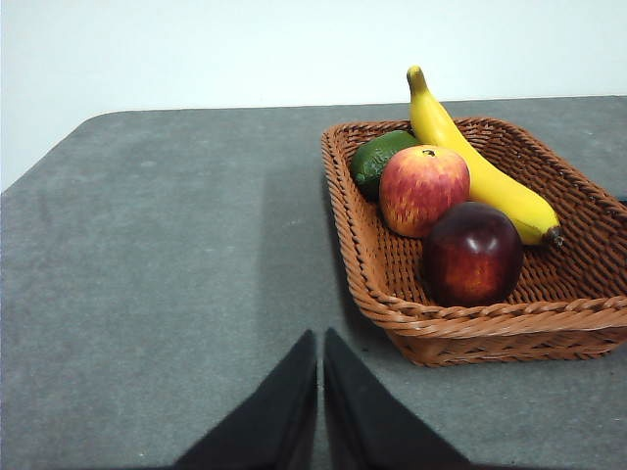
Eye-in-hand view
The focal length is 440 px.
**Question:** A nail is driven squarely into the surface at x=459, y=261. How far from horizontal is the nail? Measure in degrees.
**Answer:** 13°.

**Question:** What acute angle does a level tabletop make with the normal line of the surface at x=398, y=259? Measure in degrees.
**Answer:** 87°.

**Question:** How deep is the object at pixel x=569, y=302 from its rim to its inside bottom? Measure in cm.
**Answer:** 5.3 centimetres.

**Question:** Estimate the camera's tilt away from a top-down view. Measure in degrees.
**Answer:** 57°.

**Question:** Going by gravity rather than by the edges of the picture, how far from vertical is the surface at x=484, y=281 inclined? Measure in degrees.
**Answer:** 8°.

